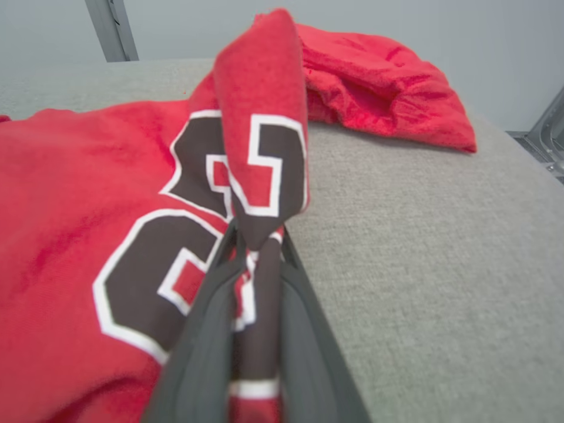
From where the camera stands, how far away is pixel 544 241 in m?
0.161

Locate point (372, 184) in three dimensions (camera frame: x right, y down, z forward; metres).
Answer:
(0.054, -0.016, 0.177)

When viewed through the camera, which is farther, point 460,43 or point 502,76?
point 502,76

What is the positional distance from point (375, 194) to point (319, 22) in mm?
513

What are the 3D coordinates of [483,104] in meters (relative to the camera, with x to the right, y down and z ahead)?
(0.494, -0.264, 0.727)

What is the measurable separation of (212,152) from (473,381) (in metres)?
0.132

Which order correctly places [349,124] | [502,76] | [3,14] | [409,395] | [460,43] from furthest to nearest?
[502,76], [460,43], [3,14], [349,124], [409,395]

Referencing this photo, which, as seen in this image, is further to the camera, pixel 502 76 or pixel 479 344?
pixel 502 76

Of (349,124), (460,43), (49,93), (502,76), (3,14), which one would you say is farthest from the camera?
(502,76)

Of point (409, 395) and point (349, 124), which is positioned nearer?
point (409, 395)

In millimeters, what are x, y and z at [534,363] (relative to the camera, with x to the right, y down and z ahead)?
(100, 61, 118)

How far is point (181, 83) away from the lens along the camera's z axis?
245mm

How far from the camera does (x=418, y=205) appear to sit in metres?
0.169

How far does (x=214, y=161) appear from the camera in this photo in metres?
0.106

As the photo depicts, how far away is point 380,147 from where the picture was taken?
0.201 meters

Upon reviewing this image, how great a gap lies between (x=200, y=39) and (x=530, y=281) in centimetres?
60.8

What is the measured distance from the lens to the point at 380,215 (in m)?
0.161

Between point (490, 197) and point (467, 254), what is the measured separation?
5.4 cm

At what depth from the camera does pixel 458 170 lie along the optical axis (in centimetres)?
19.5

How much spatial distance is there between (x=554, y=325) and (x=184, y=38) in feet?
2.092

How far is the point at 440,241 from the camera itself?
15.5 cm

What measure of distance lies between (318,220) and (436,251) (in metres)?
0.061

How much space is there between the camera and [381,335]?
4.77 inches
